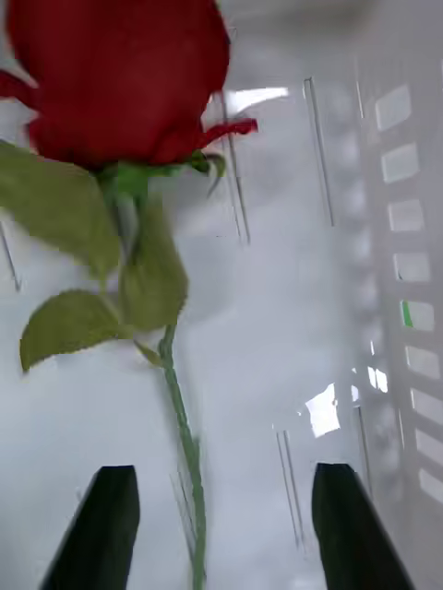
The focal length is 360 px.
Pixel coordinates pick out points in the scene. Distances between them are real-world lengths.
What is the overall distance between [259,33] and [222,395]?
18.2 cm

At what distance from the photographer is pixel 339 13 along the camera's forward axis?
0.175 metres

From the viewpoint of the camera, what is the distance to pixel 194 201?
17.8 centimetres

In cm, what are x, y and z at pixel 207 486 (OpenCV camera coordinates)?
(-0.5, 10.3, 19.5)

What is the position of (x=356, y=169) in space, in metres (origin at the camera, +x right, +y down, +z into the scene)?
(0.074, -0.067, 0.190)

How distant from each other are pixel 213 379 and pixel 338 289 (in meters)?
0.083

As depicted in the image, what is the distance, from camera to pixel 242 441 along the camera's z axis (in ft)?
0.645

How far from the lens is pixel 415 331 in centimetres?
19.1

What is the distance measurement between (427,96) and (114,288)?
164 millimetres

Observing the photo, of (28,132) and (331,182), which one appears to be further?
(331,182)

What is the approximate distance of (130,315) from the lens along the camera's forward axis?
6.82 inches

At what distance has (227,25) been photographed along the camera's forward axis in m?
0.170

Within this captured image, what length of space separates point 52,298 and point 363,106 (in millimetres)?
180

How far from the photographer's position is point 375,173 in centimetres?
18.6

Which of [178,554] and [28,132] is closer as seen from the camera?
[28,132]

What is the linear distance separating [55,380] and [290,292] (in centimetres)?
12.5

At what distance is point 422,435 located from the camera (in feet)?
0.664

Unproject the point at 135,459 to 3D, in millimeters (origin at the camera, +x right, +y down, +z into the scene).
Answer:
(-42, 85, 187)

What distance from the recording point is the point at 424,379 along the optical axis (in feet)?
0.632

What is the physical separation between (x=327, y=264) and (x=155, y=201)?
9.5cm

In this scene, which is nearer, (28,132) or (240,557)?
(28,132)
